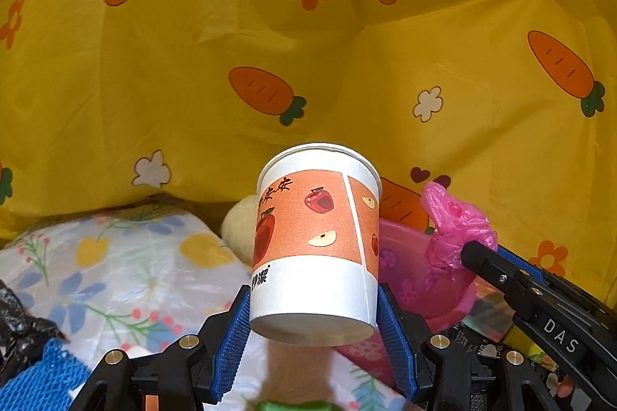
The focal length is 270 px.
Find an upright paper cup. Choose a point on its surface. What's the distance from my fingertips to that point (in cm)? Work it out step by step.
Where the fingertips would meet: pixel (314, 295), depth ≈ 13.1 cm
Upright paper cup: pixel (316, 244), depth ≈ 10.1 cm
Ahead = object depth - fingertip depth = 10.1 - 13.1 = -3.0 cm
Right of the fingertips ≈ 0.1 cm
Down from the fingertips ≈ -2.8 cm
Straight-line distance = √(ahead² + right² + down²) = √((-3.0)² + 0.1² + (-2.8)²) = 4.1 cm
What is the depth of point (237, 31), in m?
0.359
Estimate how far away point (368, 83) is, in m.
0.486
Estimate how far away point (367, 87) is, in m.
0.489
